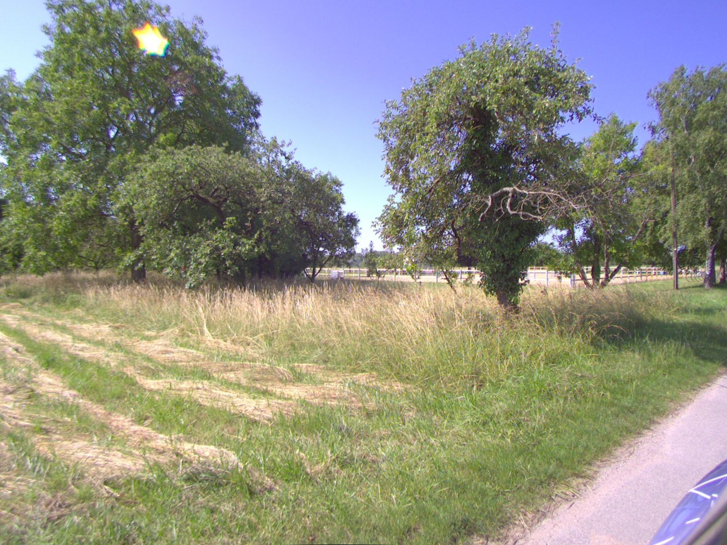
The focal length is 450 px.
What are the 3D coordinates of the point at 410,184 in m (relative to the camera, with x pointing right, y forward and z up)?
(1.04, 10.03, 1.89)

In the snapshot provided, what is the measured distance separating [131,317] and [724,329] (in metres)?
14.9

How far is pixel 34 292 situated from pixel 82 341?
12.1 meters

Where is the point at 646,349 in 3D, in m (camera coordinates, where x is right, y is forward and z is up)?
(4.53, 7.46, -1.18)

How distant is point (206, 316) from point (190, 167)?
5236 mm

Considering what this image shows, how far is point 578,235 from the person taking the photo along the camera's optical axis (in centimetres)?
1542

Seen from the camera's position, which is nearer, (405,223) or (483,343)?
(483,343)

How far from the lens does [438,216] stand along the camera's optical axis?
11.5 m

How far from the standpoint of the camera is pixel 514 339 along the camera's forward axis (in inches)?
319

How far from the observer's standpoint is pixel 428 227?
11052 millimetres

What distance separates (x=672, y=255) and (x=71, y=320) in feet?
127

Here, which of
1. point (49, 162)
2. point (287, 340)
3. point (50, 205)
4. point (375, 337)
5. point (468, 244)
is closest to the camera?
point (375, 337)

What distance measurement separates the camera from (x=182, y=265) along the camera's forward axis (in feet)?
44.1

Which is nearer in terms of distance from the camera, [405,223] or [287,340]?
[287,340]

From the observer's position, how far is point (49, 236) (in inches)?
696

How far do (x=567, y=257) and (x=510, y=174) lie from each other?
804 centimetres

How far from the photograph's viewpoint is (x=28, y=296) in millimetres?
19925

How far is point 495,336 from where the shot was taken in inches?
342

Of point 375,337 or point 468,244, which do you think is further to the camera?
point 468,244

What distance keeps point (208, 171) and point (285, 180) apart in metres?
2.67

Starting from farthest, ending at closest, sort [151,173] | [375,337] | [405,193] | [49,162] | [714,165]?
[714,165], [49,162], [151,173], [405,193], [375,337]

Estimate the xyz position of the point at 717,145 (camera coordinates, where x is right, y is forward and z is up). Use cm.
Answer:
(2339, 3088, 811)

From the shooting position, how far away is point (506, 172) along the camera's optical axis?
9.00 metres
